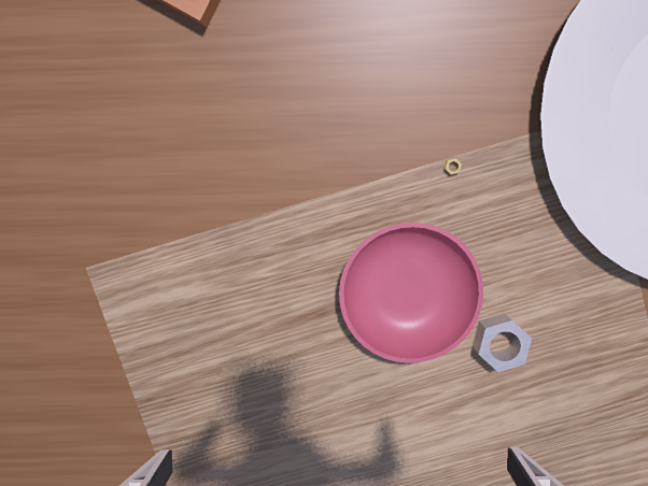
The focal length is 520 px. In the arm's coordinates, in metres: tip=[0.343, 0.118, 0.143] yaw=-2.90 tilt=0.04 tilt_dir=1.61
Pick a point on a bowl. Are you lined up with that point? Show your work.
Bowl: pixel (411, 292)
Where the gripper would land: (341, 306)
Offset right in the image ≈ 0.048 m
Offset up in the image ≈ 0.003 m
Image right, in the arm's axes = (cos(yaw), sin(yaw)) = (cos(-2.90), sin(-2.90)) = (-0.971, -0.239)
Image up, in the arm's axes = (-sin(yaw), cos(yaw)) = (0.239, -0.971)
Move = offset right * image right + offset up * image up = 0.048 * (-0.971, -0.239) + 0.003 * (0.239, -0.971) = (-0.046, -0.014) m
Target = tip + move = (0.343, 0.118) + (-0.046, -0.014) = (0.297, 0.104) m
Distance to move = sqrt((-0.046)^2 + (-0.014)^2) = 0.048 m
Lined up (within 0.02 m)? 0.048 >= 0.02, so no
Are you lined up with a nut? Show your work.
Nut: pixel (458, 166)
Where the gripper would land: (341, 306)
Offset right in the image ≈ 0.077 m
Offset up in the image ≈ 0.089 m
Image right, in the arm's axes = (cos(yaw), sin(yaw)) = (cos(-2.90), sin(-2.90)) = (-0.971, -0.239)
Image up, in the arm's axes = (-sin(yaw), cos(yaw)) = (0.239, -0.971)
Move = offset right * image right + offset up * image up = 0.077 * (-0.971, -0.239) + 0.089 * (0.239, -0.971) = (-0.053, -0.105) m
Target = tip + move = (0.343, 0.118) + (-0.053, -0.105) = (0.290, 0.013) m
Distance to move = sqrt((-0.053)^2 + (-0.105)^2) = 0.118 m
Lined up (within 0.02 m)? 0.118 >= 0.02, so no
